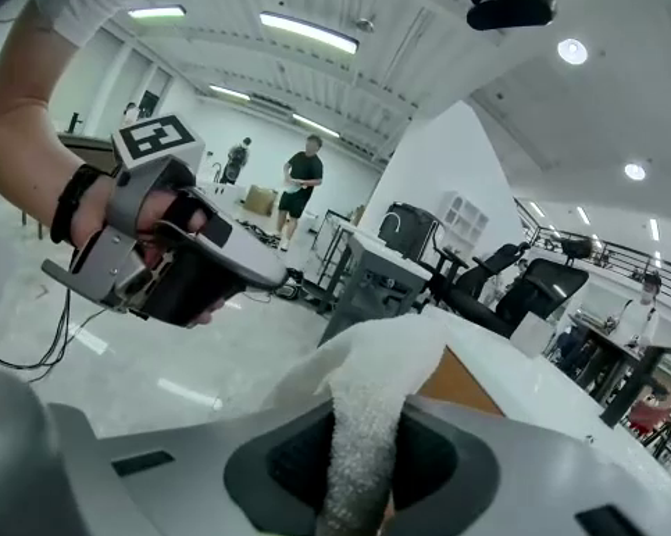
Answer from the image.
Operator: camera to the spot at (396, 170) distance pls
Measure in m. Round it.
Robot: 2.9 meters
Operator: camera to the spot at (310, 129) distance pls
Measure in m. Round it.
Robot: 5.7 meters
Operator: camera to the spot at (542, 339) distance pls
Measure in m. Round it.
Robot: 0.3 meters
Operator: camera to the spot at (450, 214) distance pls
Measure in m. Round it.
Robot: 3.7 meters
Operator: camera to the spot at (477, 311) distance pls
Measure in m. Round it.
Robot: 1.0 meters
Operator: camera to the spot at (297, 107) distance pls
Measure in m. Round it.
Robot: 4.7 meters
